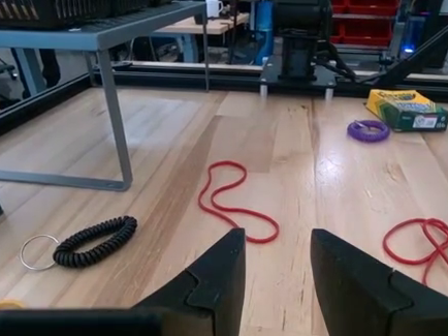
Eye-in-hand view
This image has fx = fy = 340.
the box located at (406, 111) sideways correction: 0.190 metres to the right
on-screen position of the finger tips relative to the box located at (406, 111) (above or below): below
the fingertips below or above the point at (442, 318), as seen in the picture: above
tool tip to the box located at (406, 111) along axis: 0.340 metres
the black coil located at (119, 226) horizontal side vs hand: left
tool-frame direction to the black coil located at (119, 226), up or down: down
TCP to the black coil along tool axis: 0.139 metres
